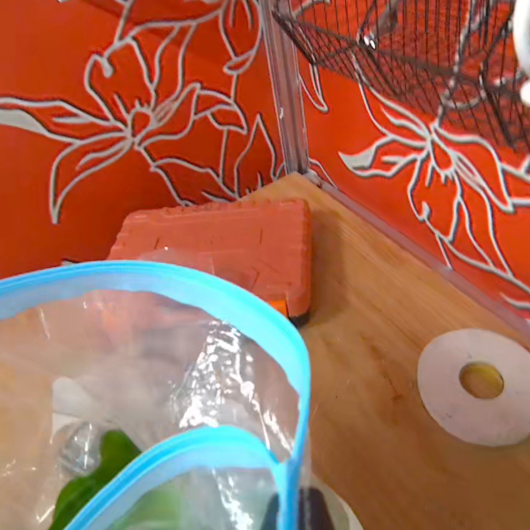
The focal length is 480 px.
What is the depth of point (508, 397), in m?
0.460
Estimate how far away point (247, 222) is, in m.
0.638
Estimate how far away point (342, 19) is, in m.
0.617
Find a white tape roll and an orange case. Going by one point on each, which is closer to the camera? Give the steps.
White tape roll: at (499, 420), depth ≈ 44.4 cm
Orange case: at (252, 239), depth ≈ 61.3 cm
Comparison: 44.4 < 61.3
Closer: white tape roll
